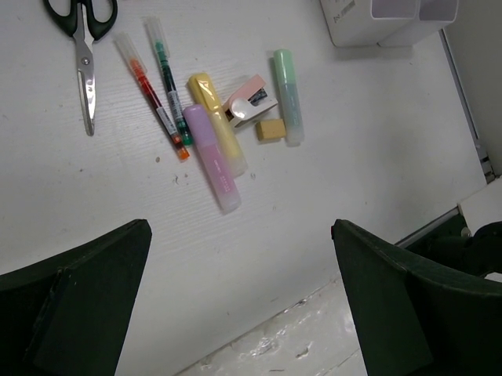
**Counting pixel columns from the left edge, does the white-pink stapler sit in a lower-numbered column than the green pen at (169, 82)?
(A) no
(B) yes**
(A) no

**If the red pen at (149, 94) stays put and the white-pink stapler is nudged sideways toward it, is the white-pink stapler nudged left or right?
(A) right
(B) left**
(B) left

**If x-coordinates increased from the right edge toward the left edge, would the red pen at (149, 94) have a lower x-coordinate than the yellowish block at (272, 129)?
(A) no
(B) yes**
(A) no

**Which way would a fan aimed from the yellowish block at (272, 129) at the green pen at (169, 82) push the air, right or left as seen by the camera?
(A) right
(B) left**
(B) left

